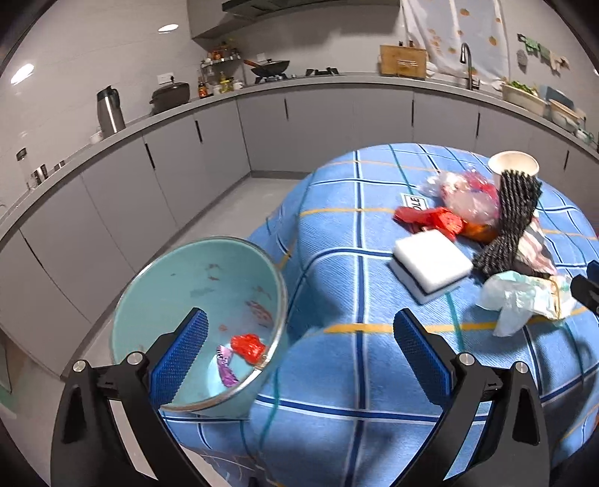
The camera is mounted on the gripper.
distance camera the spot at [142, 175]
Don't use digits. ninety-seven centimetres
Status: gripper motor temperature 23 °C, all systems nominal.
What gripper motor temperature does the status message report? 23 °C
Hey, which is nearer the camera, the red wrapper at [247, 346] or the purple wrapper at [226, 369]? the purple wrapper
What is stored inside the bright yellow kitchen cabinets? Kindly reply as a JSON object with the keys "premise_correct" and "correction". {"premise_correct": false, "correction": "The kitchen cabinets are grey, not bright yellow, and they are closed, so their contents cannot be seen."}
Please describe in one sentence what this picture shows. The picture shows a kitchen with grey cabinets, where black gripper fingers with blue pads are positioned before a table covered by a blue striped cloth and holding assorted items, with an open round bin beside it.
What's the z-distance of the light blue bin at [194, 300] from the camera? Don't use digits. thirty-three centimetres
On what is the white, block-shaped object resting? On the cloth-covered table
